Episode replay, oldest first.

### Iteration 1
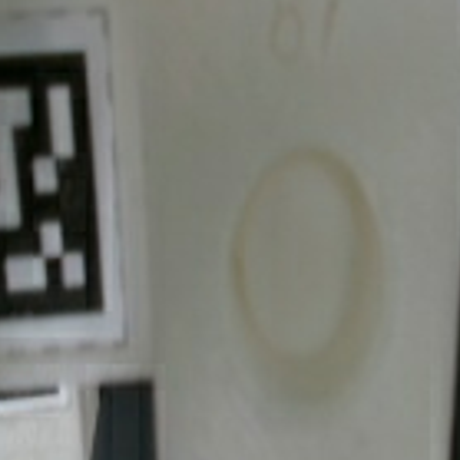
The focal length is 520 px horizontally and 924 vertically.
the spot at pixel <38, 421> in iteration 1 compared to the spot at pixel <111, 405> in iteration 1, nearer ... spot at pixel <38, 421> in iteration 1

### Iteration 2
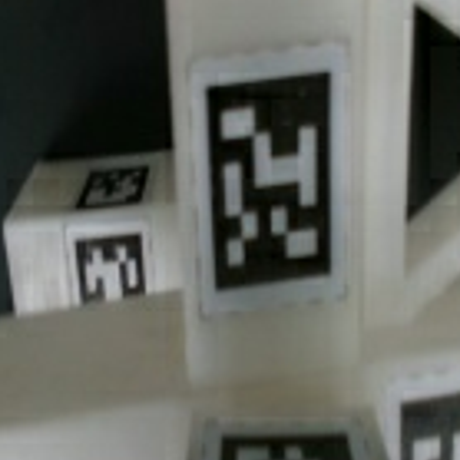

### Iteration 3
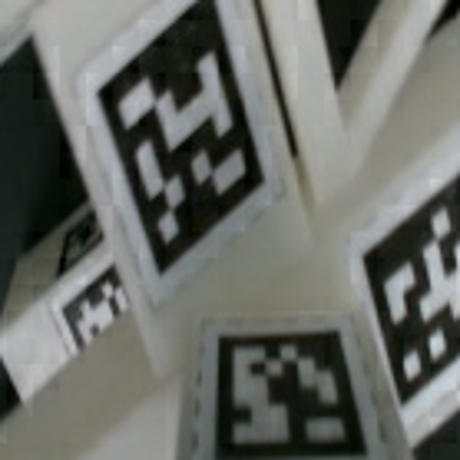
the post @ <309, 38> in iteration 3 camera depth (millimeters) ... 90
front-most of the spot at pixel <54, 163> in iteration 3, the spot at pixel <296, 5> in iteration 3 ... spot at pixel <296, 5> in iteration 3
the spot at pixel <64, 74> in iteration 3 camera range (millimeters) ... 84
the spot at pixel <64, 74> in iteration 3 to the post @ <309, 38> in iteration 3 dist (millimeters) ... 40
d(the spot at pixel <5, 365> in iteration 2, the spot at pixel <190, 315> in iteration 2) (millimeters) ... 41
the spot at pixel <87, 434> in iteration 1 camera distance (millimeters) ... 172
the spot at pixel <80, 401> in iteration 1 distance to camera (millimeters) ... 164
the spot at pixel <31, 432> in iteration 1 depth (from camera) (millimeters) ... 159
